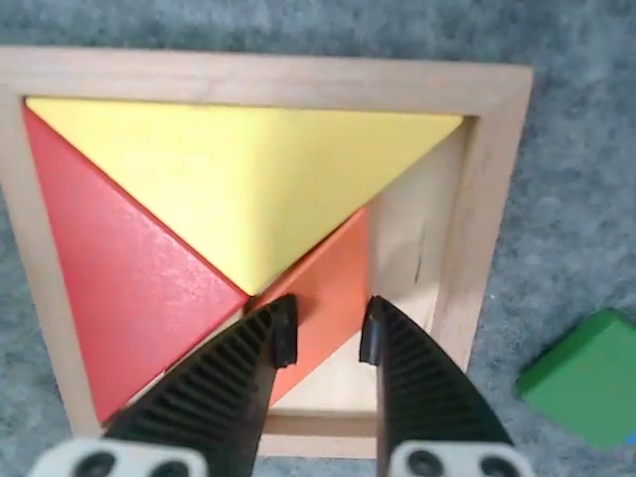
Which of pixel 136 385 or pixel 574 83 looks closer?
pixel 574 83

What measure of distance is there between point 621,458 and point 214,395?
0.490 ft

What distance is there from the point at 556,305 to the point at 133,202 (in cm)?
11.7

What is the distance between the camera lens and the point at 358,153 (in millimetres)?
101

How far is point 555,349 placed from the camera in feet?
0.439

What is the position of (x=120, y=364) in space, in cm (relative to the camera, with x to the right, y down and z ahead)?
(-5.9, 3.6, 12.8)

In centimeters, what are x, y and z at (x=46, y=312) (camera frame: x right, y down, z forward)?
(-7.7, 2.0, 12.2)

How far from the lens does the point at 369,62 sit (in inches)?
3.67

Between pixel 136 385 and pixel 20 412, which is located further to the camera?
pixel 20 412

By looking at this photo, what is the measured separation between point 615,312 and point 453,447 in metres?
0.080

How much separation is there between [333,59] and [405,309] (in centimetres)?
7.0

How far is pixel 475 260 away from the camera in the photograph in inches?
4.42

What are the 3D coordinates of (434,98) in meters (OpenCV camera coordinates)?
(0.023, -0.030, 0.096)

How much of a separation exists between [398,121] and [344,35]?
0.074ft

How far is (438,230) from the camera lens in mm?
116

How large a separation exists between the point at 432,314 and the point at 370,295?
2.0cm

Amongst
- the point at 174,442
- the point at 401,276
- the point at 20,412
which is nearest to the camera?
the point at 174,442

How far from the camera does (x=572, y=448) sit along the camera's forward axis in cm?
15.4

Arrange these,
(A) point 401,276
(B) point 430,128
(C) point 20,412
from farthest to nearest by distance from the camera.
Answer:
(C) point 20,412
(A) point 401,276
(B) point 430,128

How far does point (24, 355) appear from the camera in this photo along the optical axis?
14.0 centimetres

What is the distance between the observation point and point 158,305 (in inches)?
4.70

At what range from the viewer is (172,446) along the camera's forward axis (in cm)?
7.6

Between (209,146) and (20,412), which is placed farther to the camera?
(20,412)
